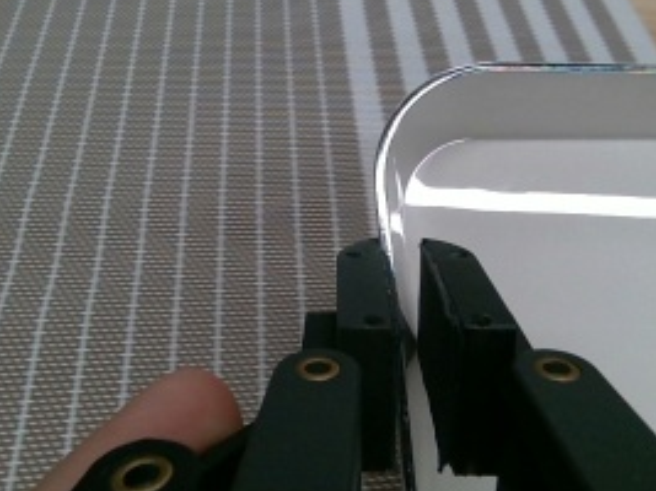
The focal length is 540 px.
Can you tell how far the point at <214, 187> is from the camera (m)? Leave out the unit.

0.191

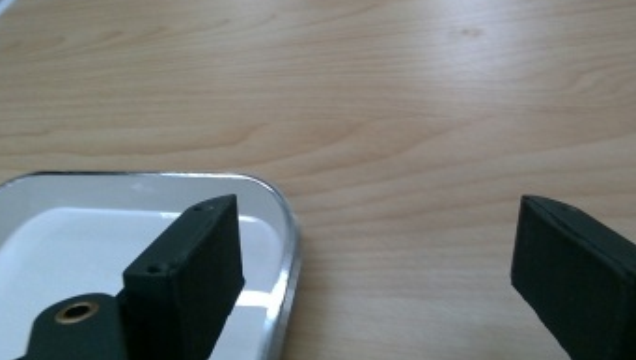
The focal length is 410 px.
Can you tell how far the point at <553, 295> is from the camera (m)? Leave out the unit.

0.079

